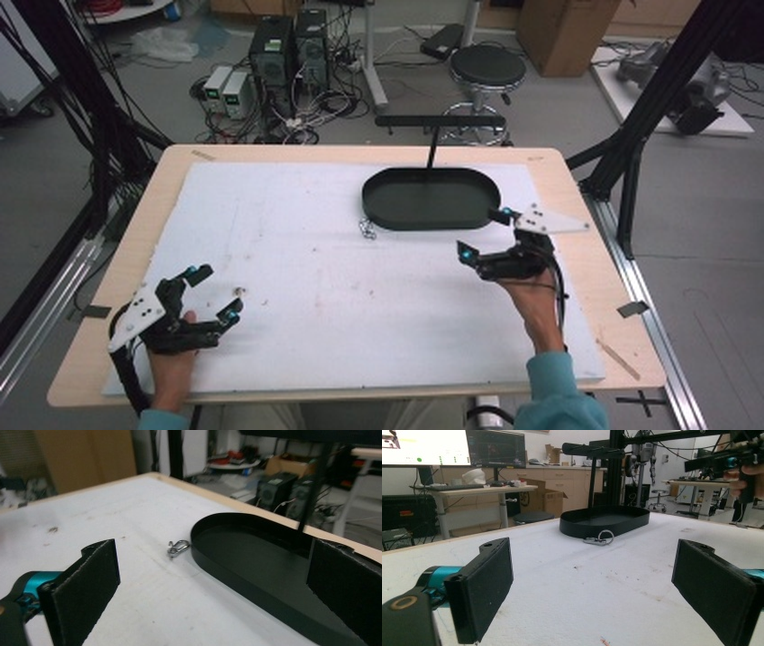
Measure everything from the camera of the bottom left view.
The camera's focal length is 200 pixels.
- Find the distance between pixel [160, 451] and the camera.
(a) 100.5 inches (b) 49.7 inches (c) 143.0 inches (d) 70.7 inches
- (d)
- What's the distance from my viewpoint to the black oval tray at [252, 566]?
(a) 11.9 inches (b) 8.3 inches (c) 17.0 inches
- (a)
- At what distance from the camera does pixel [347, 486] appear?
(a) 860.2 inches (b) 89.1 inches (c) 189.7 inches (d) 403.9 inches
- (b)
- Of the two, pixel [224, 535] and pixel [178, 617], which is closest to the camera?
(a) pixel [224, 535] (b) pixel [178, 617]
- (b)
- please estimate depth for pixel [71, 514]
(a) 17.9 inches (b) 34.4 inches (c) 66.1 inches (d) 9.3 inches
- (a)
- Guess how far pixel [199, 504] is from the lens.
(a) 19.3 inches (b) 7.3 inches (c) 11.9 inches (d) 4.5 inches
- (a)
- Is pixel [196, 474] out past 70 inches from the camera?
(a) Yes (b) No
- (a)
- Length of the straight line joining pixel [160, 451] and the black oval tray at [252, 566]?
(a) 68.8 inches (b) 103.3 inches
- (a)
